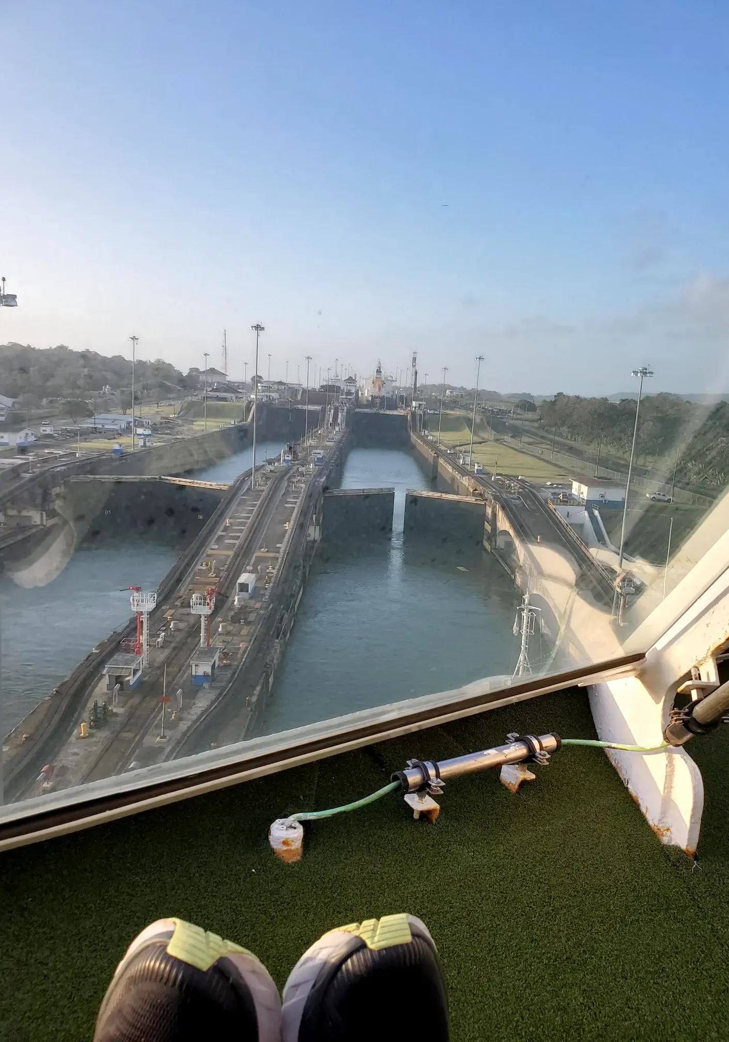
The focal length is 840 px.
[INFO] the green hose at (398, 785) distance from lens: 107 cm
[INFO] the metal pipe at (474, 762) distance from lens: 112 cm
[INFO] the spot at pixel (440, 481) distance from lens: 163 cm
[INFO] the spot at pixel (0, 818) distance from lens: 90 cm
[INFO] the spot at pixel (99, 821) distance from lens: 94 cm
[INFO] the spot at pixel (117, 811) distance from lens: 94 cm
